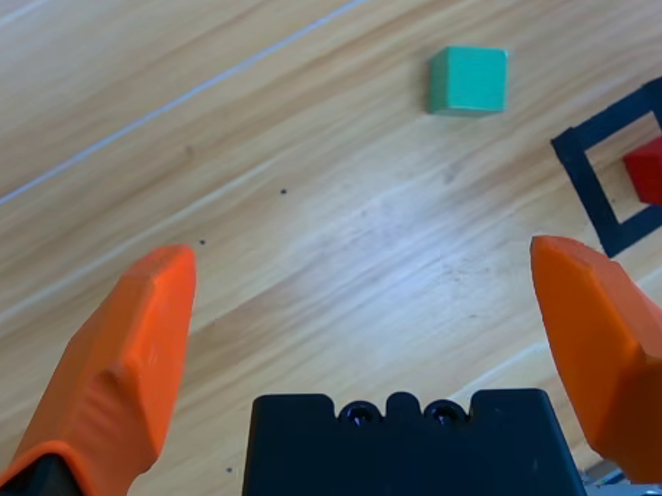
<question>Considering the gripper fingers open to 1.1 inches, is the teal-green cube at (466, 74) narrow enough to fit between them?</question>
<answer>Nope</answer>
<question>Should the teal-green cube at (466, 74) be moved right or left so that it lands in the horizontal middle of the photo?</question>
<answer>Left</answer>
